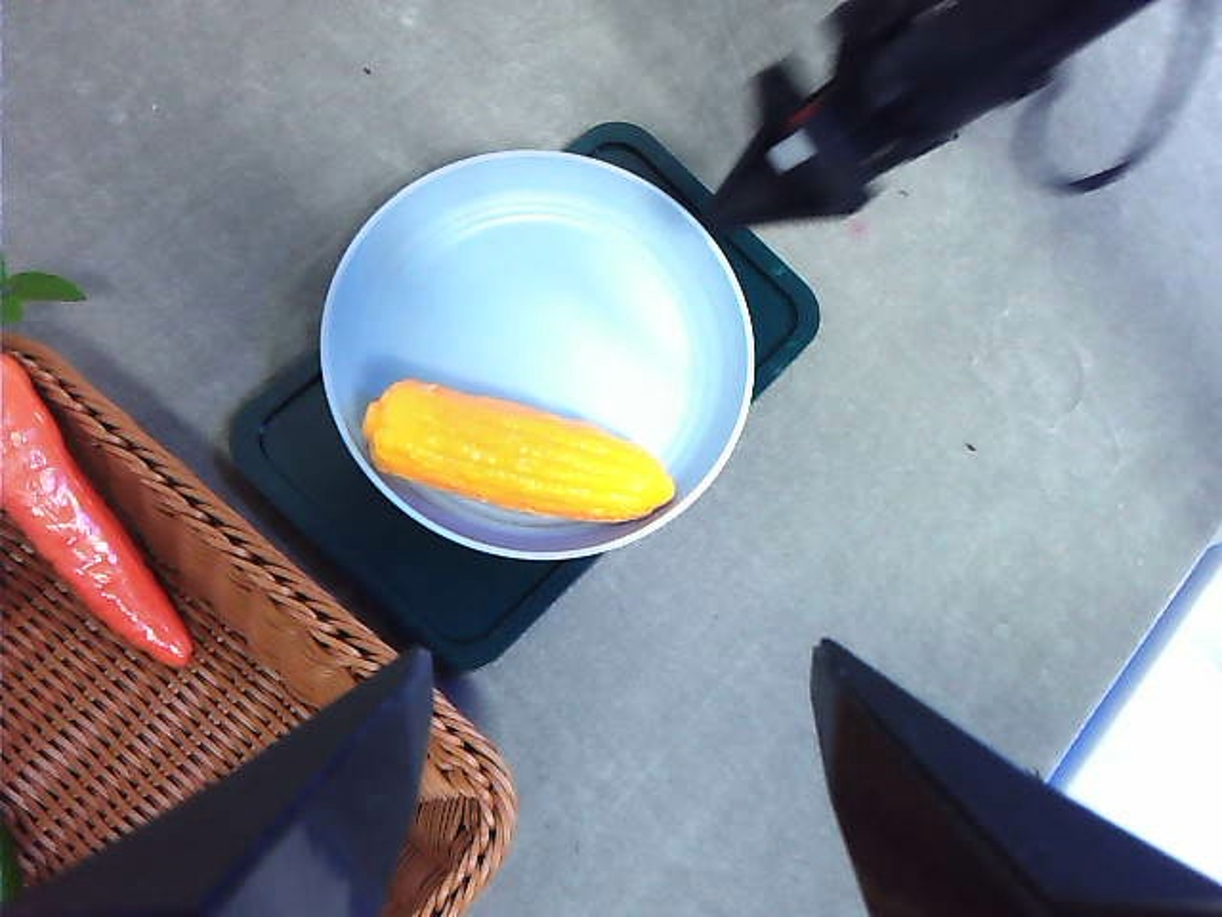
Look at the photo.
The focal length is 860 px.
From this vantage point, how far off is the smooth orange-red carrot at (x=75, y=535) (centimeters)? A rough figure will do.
About 34 cm.
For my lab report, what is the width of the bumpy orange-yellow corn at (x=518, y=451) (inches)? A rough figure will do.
Maybe 2 in.
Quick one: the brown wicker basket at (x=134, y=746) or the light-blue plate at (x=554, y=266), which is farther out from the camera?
Probably the light-blue plate.
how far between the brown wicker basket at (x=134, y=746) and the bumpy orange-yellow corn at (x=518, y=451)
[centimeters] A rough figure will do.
It's about 20 cm.
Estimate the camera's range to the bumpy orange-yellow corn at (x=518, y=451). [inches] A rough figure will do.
About 15 in from the camera.
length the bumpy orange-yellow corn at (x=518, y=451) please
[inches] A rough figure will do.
close to 6 in
